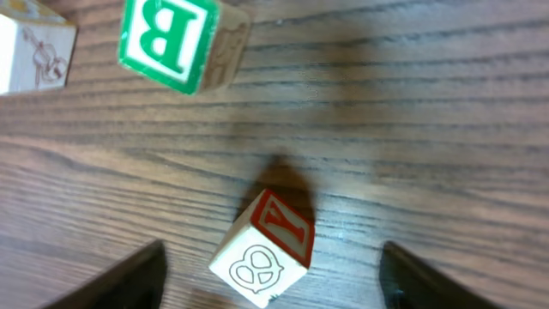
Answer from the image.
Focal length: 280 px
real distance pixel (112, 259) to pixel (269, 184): 11.7 centimeters
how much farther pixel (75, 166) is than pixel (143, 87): 2.5 centimeters
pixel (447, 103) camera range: 10.1 centimeters
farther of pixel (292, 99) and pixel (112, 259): pixel (112, 259)
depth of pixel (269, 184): 12.8 centimeters
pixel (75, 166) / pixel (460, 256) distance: 19.5 centimeters
